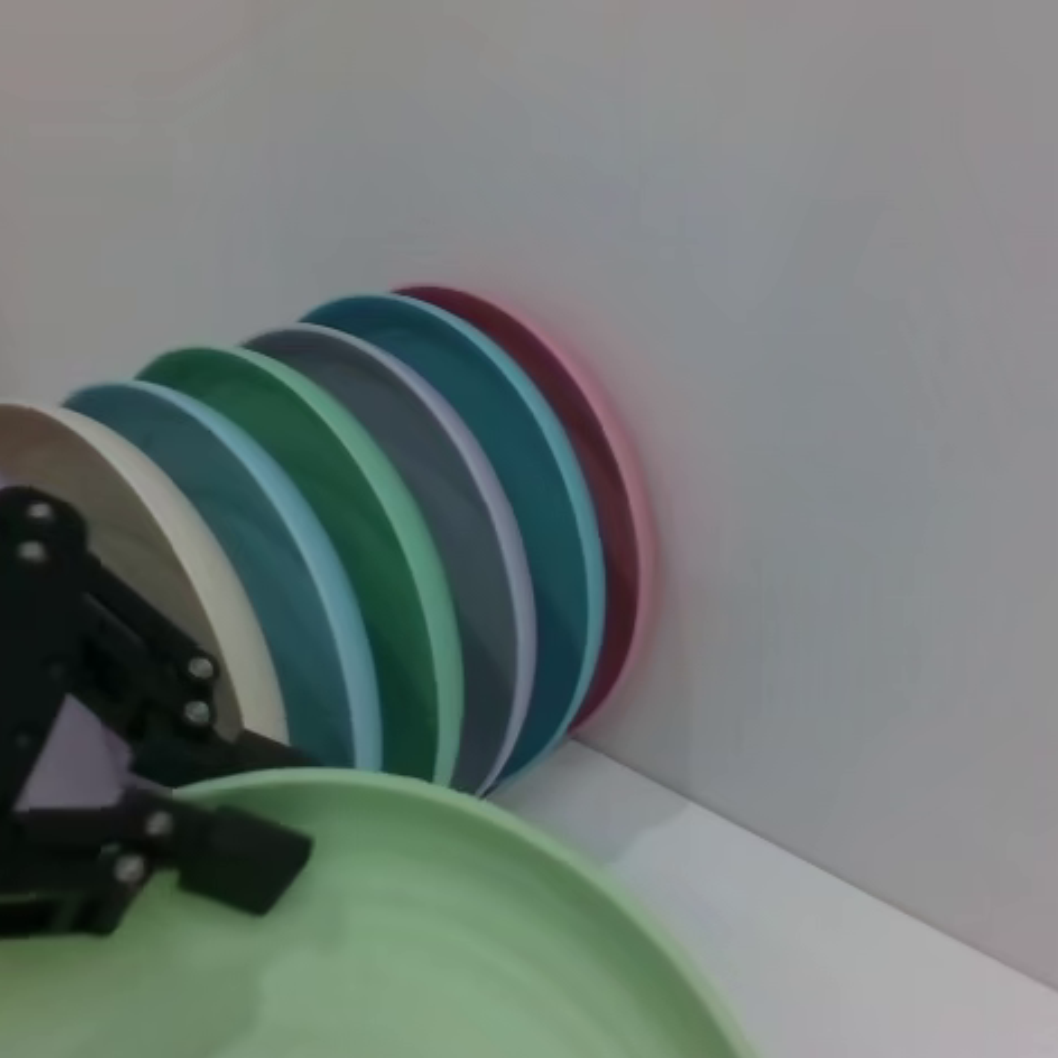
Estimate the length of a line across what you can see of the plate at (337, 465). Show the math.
True size ≈ 14.1 cm
Opposite edges: (223, 352), (461, 730)
Apparent size = √((461 - 223)² + (730 - 352)²) = 447 px
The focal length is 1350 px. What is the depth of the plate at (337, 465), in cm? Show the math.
Distance = focal length · true size / apparent size = 1350 · 14.1 / 447 = 42.6 cm
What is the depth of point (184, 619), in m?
0.36
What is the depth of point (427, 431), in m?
0.44
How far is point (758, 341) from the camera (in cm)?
44.1
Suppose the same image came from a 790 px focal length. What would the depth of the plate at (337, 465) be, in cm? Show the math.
Distance = focal length · true size / apparent size = 790 · 14.1 / 447 = 24.9 cm
